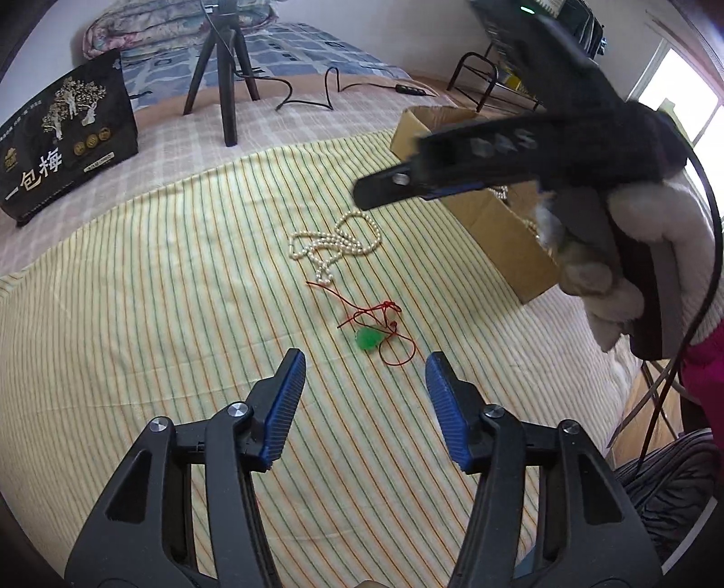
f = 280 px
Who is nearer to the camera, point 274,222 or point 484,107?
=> point 274,222
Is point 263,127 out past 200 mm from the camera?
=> Yep
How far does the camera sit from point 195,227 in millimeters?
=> 206
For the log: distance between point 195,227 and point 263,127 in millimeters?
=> 178
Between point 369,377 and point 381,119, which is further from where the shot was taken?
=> point 381,119
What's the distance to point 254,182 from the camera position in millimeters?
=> 244
